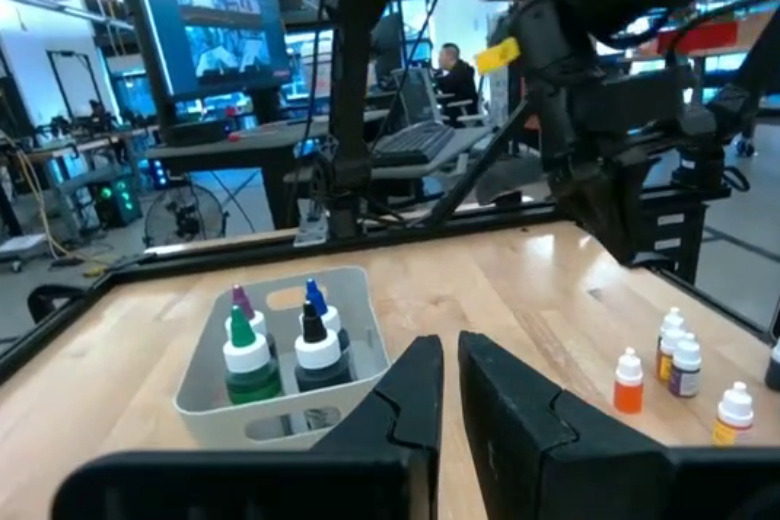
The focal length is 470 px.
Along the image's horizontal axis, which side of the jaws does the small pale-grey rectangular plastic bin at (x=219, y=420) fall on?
left
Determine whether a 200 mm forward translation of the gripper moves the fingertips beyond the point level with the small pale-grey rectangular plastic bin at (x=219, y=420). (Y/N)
Y
